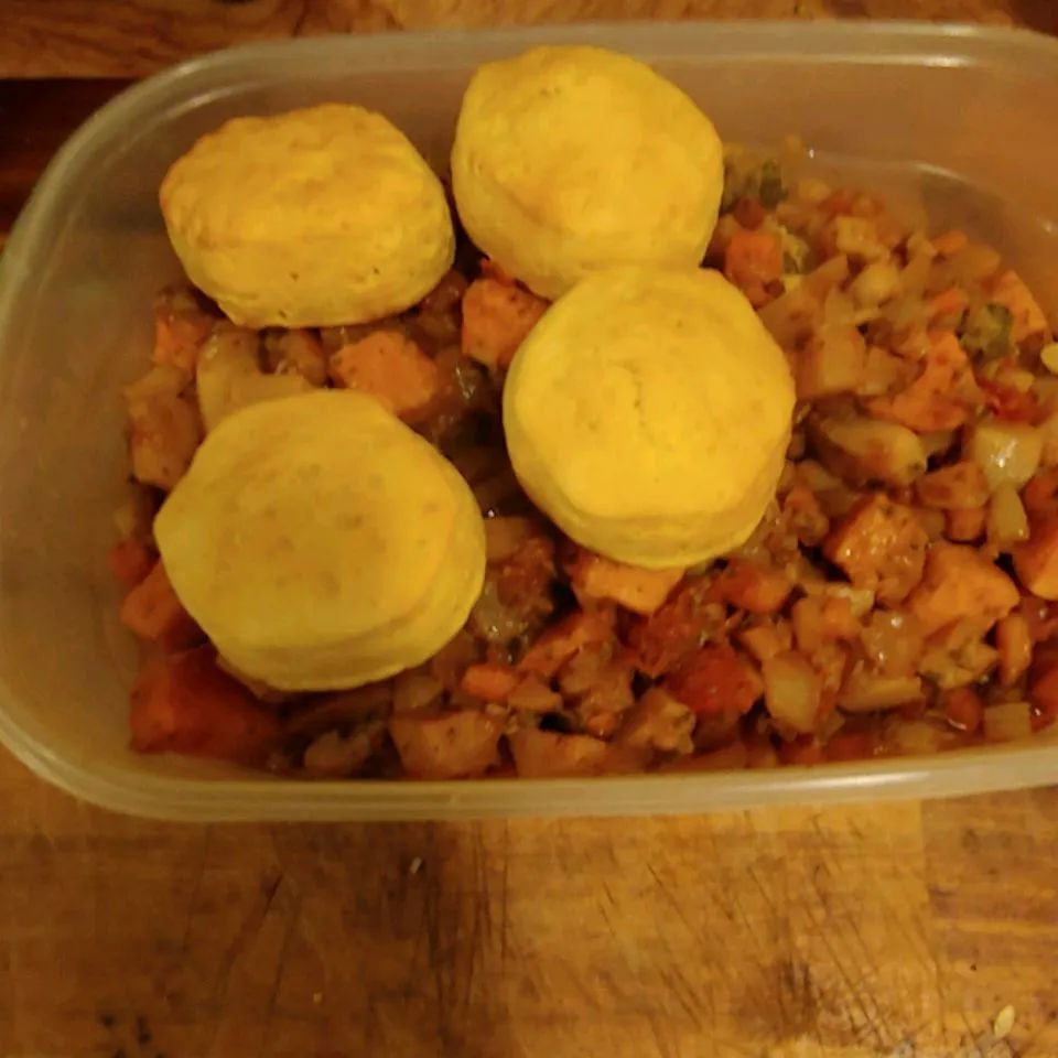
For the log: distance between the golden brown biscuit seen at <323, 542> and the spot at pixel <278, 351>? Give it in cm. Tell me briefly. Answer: Looks like 6.6 centimeters.
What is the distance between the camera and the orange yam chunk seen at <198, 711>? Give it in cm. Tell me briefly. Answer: Estimated at 34.8 centimeters.
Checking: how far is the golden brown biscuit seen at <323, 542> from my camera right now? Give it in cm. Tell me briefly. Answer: 32.0 centimeters from the camera.
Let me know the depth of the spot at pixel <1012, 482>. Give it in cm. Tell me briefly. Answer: Estimated at 37.7 centimeters.
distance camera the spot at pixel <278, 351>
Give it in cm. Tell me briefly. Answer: That's 36.9 centimeters.
